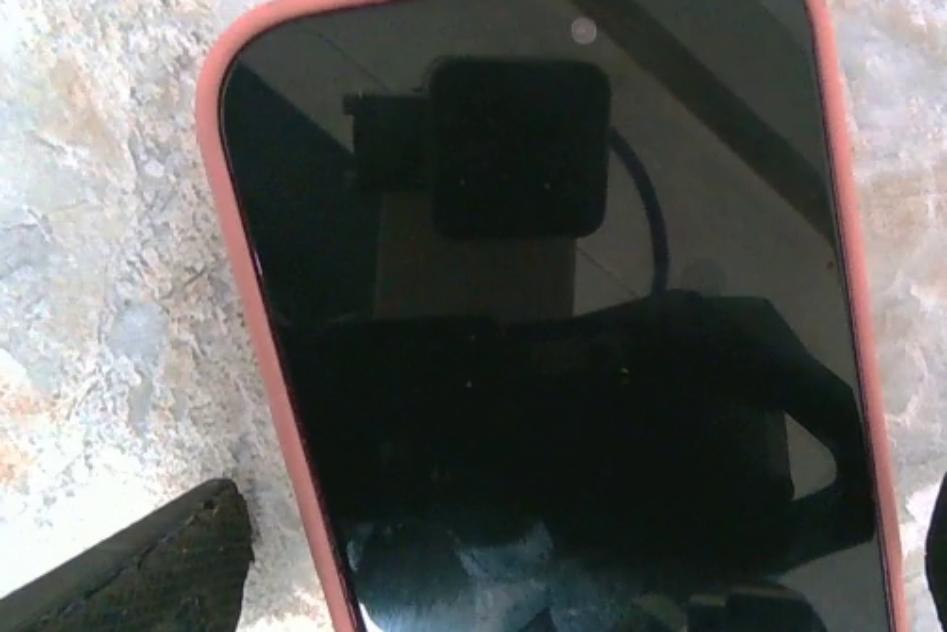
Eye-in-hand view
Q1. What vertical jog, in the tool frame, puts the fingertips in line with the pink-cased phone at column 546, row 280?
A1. 28 mm up

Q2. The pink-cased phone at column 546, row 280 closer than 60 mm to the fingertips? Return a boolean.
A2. True

